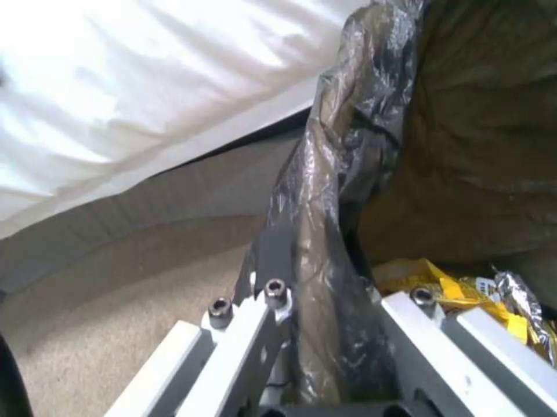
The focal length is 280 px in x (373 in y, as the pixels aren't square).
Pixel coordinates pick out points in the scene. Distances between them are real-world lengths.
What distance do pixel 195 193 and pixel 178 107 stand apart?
0.258 m

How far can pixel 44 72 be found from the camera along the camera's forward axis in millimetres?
326

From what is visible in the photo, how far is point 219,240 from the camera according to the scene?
2.233 ft

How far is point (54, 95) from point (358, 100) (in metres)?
0.376

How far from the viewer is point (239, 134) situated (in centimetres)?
42.0

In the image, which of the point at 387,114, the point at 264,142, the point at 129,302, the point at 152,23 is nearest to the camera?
the point at 387,114

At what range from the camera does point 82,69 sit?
33.0 centimetres

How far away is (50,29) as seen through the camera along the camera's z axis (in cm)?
30.7

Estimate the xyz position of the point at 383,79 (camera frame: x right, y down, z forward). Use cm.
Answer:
(5.0, -4.6, 13.4)

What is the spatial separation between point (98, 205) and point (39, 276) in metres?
0.248

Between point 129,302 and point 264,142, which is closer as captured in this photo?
point 264,142

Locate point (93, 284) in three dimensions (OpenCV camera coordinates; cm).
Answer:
(-44.3, 13.8, 68.0)

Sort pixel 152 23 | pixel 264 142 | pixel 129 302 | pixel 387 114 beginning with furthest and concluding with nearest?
pixel 129 302, pixel 264 142, pixel 152 23, pixel 387 114

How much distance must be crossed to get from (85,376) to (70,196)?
311mm

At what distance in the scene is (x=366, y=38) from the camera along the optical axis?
135 mm

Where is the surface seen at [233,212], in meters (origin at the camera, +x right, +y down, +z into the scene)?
(-0.103, 0.007, 0.672)

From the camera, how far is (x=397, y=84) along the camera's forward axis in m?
0.135

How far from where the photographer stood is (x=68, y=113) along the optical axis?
1.161ft

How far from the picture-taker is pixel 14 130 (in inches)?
13.99

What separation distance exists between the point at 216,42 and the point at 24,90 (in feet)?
0.757

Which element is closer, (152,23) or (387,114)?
(387,114)

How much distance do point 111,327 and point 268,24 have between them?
57.3cm

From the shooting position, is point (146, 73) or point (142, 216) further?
point (142, 216)
